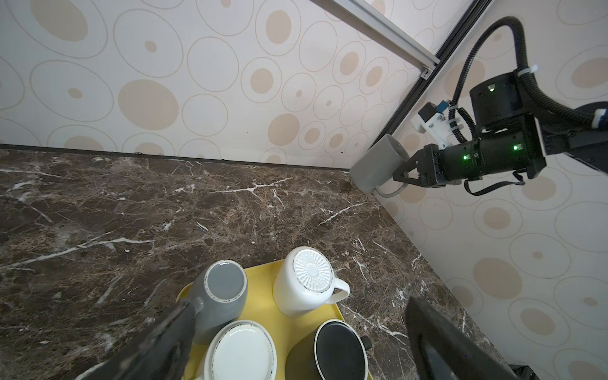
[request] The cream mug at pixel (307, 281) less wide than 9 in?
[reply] Yep.
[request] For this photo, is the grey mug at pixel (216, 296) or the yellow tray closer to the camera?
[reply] grey mug
